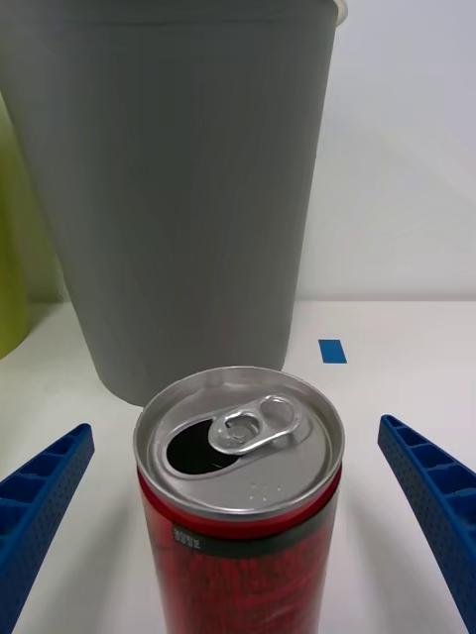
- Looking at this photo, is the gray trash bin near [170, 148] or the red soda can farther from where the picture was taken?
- The gray trash bin.
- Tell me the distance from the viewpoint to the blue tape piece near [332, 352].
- About 329 mm.
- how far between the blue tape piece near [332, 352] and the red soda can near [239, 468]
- About 253 mm.
